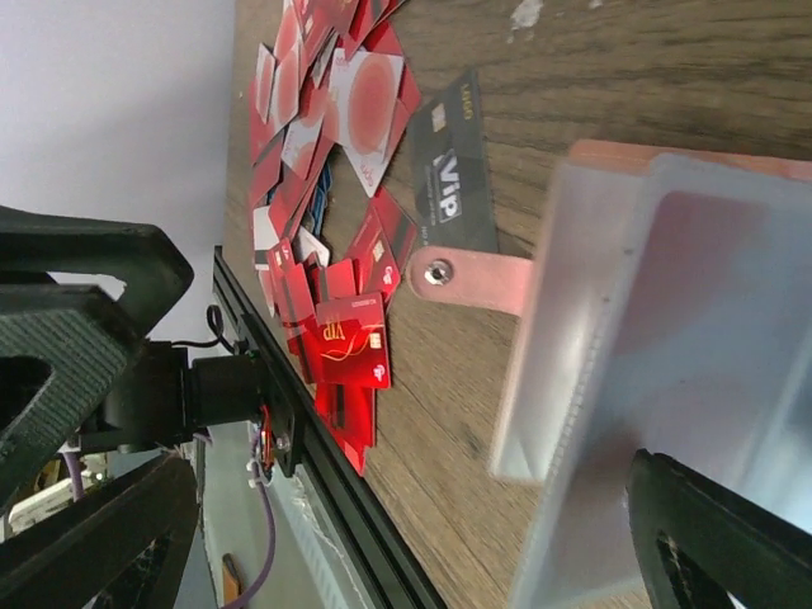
1. How far off is the red VIP card located at (350,335) from whoever took this picture? No need to be exact.
305 mm.
2. Is the red VIP card located at (350,335) positioned to the left or right of the gripper in this frame?
The answer is left.
